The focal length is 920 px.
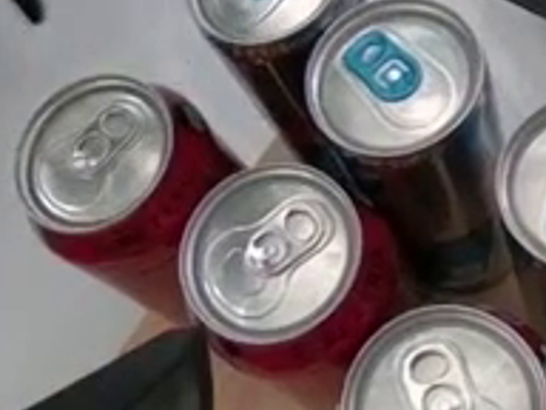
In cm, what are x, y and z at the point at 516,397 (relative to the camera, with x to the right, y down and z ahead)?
(6.2, 4.9, 22.9)

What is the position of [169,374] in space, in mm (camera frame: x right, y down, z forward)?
(-10, 17, 93)

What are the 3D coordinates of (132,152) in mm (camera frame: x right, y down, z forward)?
(-42, -16, 296)

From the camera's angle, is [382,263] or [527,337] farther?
[382,263]

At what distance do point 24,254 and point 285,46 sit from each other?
0.264 meters

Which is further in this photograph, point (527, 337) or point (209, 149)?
point (209, 149)

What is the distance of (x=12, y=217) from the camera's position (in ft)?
1.674

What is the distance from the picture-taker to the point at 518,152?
243mm

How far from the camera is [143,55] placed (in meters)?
0.525

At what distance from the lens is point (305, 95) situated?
0.882ft

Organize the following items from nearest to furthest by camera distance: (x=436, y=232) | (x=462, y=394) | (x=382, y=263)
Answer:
(x=462, y=394) → (x=382, y=263) → (x=436, y=232)

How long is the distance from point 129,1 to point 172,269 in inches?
10.95

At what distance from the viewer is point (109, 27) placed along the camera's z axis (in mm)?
540

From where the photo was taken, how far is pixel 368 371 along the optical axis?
0.245 meters

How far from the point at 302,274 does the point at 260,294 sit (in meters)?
0.013

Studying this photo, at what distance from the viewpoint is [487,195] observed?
11.20 inches

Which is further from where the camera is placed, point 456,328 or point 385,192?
point 385,192

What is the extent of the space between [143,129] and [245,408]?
0.447 ft

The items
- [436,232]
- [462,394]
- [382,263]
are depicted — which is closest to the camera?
[462,394]

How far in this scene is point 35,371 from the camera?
1.547 feet

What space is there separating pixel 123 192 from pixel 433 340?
10.7 centimetres

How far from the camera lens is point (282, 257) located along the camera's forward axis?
0.263 meters

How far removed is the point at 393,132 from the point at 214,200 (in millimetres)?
58
